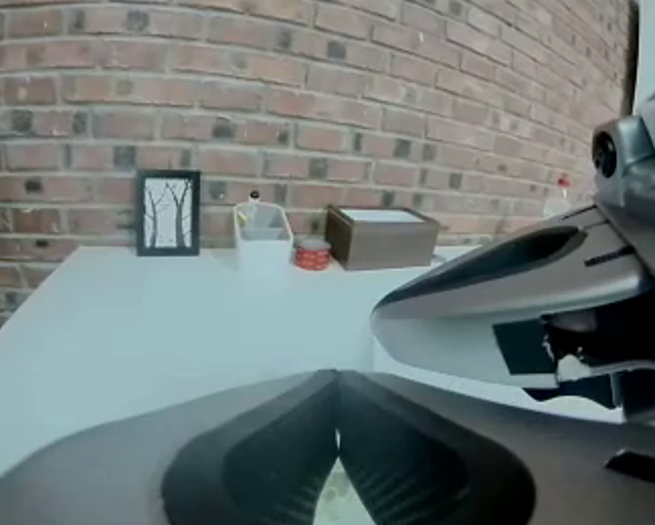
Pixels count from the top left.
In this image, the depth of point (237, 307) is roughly 415 mm.
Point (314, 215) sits 628 mm from the camera.
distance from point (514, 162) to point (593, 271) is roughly 892 mm
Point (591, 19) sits 659 mm from the camera.
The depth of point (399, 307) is 120 mm.
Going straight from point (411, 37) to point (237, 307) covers 624 mm.
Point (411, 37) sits 525 mm from the camera.
